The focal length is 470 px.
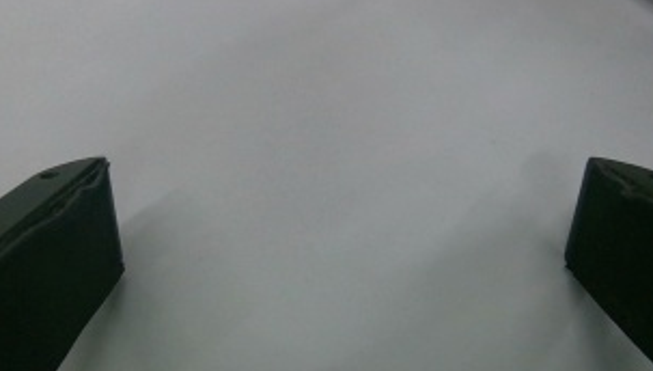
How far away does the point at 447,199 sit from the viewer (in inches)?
4.15

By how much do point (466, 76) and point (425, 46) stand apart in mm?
13

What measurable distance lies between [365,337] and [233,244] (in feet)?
0.110

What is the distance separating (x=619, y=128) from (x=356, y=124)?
0.205 feet

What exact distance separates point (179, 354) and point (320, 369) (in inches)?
1.10

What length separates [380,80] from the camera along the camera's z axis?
0.383 ft

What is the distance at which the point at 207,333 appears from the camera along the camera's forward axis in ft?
0.308

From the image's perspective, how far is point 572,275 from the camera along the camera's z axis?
91 millimetres

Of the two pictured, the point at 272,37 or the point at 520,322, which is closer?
the point at 520,322

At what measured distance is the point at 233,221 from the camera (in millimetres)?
103

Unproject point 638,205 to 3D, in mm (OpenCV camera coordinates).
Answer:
(48, 3, 73)

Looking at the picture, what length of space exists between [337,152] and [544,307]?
0.178 ft

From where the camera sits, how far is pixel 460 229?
0.337ft

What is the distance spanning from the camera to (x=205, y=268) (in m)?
0.099

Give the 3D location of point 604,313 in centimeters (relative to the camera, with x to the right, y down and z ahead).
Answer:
(5.1, 2.4, 8.7)

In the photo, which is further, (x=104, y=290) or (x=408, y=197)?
(x=408, y=197)

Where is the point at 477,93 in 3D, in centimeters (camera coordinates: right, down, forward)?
(3.7, -2.3, 11.6)

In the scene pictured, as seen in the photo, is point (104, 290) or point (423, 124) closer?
point (104, 290)

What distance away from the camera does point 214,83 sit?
0.116 metres

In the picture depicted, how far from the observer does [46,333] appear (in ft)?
0.216

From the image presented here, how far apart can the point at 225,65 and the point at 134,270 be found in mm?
55
